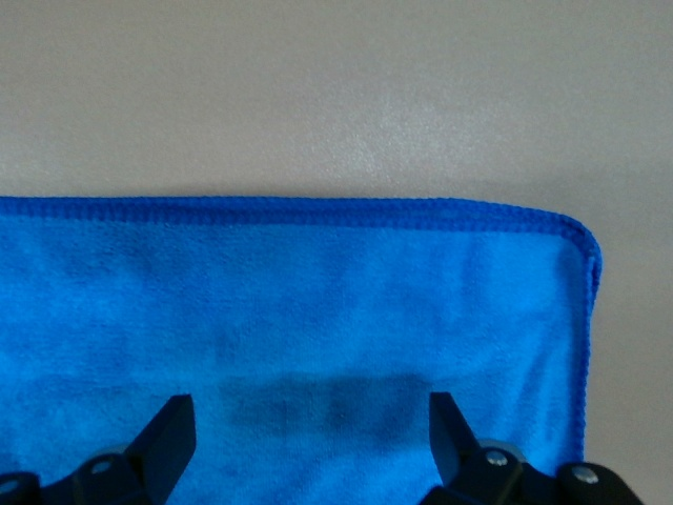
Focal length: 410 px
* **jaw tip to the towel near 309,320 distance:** 0.04 metres
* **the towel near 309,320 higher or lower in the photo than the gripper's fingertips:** higher
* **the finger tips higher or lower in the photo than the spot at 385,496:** higher
